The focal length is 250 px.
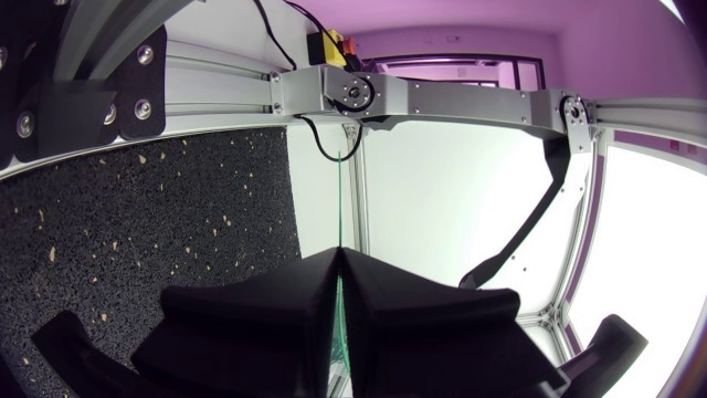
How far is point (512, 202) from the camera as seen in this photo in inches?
24.66

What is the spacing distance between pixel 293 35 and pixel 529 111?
39.0 cm

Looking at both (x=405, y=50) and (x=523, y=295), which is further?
(x=405, y=50)

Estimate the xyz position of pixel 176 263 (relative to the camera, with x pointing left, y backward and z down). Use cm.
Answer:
(14.7, -17.8, 6.8)

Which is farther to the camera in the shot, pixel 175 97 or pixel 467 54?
pixel 467 54

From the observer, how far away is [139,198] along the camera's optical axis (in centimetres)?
14.7

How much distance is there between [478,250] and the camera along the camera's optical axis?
27.12 inches

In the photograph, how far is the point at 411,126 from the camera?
67.2cm

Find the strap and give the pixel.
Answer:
(340, 211)

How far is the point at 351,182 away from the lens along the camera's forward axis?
28.58 inches

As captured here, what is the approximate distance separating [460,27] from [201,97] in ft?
9.654

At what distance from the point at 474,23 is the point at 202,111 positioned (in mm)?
2850

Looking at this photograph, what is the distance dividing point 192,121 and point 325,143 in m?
0.380

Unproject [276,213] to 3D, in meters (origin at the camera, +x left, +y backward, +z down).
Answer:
(0.093, -0.341, 0.038)

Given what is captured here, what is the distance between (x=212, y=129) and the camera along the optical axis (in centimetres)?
20.8

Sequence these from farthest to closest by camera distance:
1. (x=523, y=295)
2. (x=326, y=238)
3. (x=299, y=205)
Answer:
(x=523, y=295)
(x=326, y=238)
(x=299, y=205)

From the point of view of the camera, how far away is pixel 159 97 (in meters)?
0.133

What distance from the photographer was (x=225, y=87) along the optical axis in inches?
8.14
